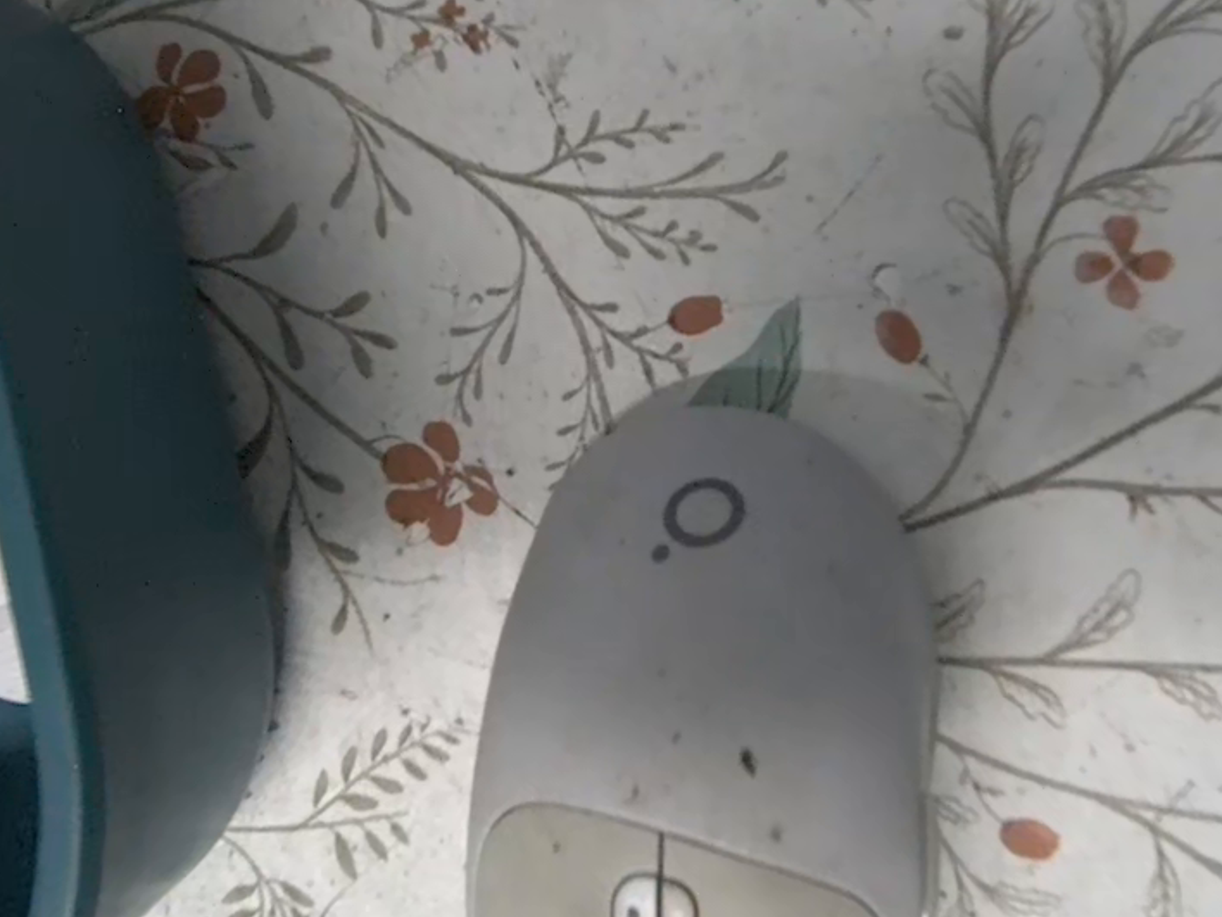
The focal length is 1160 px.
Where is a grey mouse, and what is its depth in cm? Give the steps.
Position in the image: (698, 805)
Endpoints: (469, 814), (927, 828)
Apparent span = √((927 - 469)² + (828 - 814)²) = 458 px
True span ≈ 6.0 cm
Depth = focal length · true span / apparent span = 1160 · 6.0 / 458 = 15.2 cm
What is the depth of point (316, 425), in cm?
19.2
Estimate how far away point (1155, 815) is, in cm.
16.9
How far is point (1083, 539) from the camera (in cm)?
17.0
